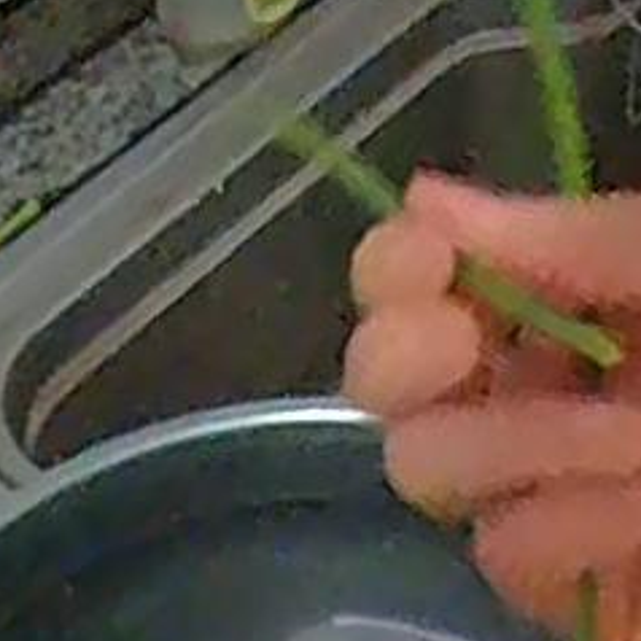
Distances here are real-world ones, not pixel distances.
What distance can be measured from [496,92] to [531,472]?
642 millimetres

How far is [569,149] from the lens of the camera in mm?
880

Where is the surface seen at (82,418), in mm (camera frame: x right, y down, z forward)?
(-116, 48, 730)

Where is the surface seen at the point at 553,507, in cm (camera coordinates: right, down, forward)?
(3.7, 3.0, 24.7)

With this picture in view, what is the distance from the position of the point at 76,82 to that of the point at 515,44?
0.832 feet

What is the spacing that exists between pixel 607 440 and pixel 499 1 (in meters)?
0.647

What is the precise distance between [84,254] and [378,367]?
1.569 ft

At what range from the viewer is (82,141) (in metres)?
0.771

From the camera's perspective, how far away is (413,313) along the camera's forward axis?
241 mm

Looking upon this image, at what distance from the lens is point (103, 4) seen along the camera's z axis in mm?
792

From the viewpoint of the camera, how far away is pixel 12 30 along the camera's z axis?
76.1 centimetres

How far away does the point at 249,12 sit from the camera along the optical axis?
2.536ft

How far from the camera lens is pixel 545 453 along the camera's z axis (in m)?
0.241

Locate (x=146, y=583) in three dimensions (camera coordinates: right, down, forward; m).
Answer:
(-0.062, 0.094, 0.542)

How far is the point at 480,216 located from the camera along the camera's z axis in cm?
25.7

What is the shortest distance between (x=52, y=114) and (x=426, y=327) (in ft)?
1.839

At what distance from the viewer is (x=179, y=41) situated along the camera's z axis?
2.619ft
